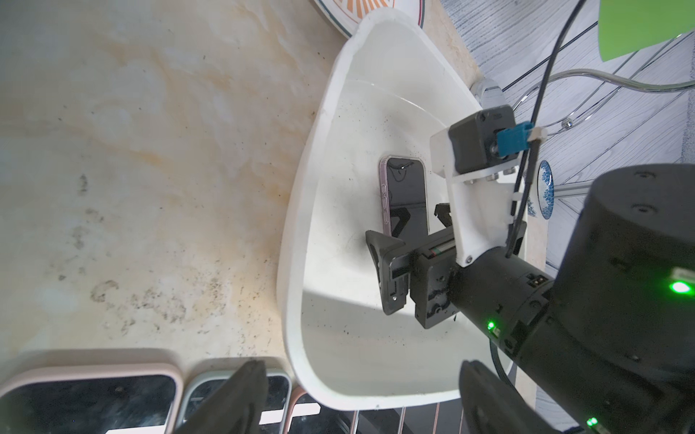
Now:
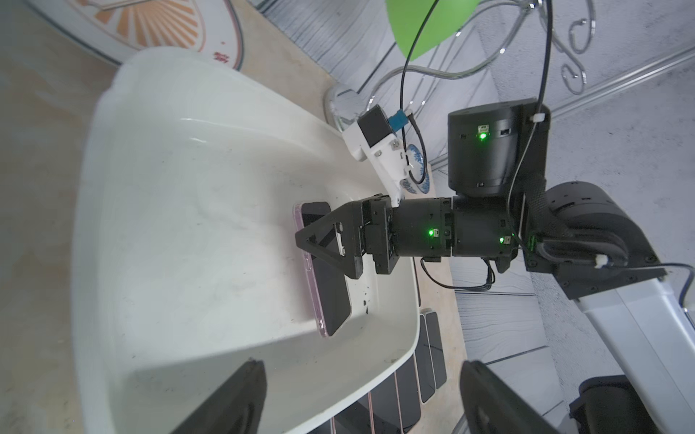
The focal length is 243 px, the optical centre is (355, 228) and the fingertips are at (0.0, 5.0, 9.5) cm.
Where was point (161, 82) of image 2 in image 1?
[376, 41]
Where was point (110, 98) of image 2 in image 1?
[350, 45]
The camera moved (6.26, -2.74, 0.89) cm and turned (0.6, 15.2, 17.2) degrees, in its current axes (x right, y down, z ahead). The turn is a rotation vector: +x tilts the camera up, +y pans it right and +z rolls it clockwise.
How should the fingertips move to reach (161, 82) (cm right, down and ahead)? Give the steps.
Same point in image 1: (376, 41)
Lens distortion: small
Corrected for the turn = (376, 41) rotated by (-0.6, -15.2, -17.2) degrees = (254, 49)
Parallax in x = 254 - 161 = 93 px
Pixels from centre = 254 - 355 = -101 px
Depth = (focal length * move right - pixels from centre * move ahead) / parallax = (243 * 6.26 - (-101) * 0.89) / 93 = (1521.18 - (-89.89)) / 93 = 1611.07 / 93 = 17.3 cm
Right of the camera ≈ -13.8 cm
Down from the camera ≈ -9.8 cm
From the fingertips = (right, down, depth) - fingertips = (-13.8, -9.8, 17.3) - (0.0, 5.0, 9.5) = (-13.8, -14.8, 7.8) cm
Is that point where the fingertips would close? no
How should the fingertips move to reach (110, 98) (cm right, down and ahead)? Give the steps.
Same point in image 1: (350, 45)
Lens distortion: small
Corrected for the turn = (350, 45) rotated by (-0.6, -15.2, -17.2) degrees = (226, 56)
Parallax in x = 226 - 110 = 116 px
Pixels from centre = 226 - 355 = -129 px
Depth = (focal length * move right - pixels from centre * move ahead) / parallax = (243 * 6.26 - (-129) * 0.89) / 116 = (1521.18 - (-114.81)) / 116 = 1635.99 / 116 = 14.1 cm
Right of the camera ≈ -14.2 cm
Down from the camera ≈ -7.1 cm
From the fingertips = (right, down, depth) - fingertips = (-14.2, -7.1, 14.1) - (0.0, 5.0, 9.5) = (-14.2, -12.1, 4.6) cm
Is that point where the fingertips would close? no
